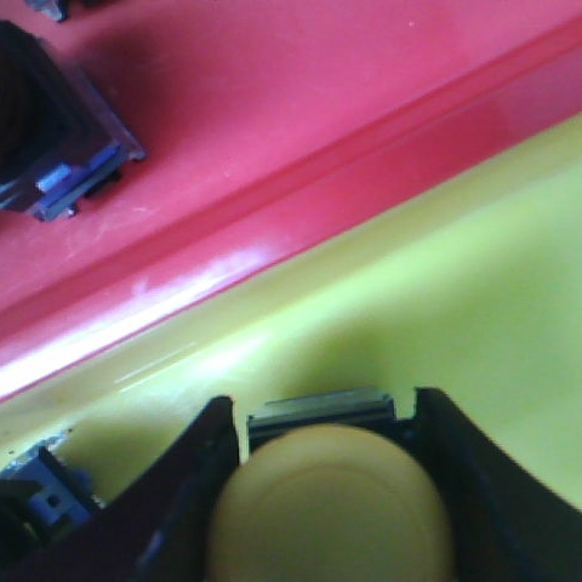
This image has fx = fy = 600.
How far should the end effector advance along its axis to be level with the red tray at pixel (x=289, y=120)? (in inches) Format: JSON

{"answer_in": 3.0}

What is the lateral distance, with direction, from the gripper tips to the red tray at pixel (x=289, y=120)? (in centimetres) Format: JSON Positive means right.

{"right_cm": -1.3}

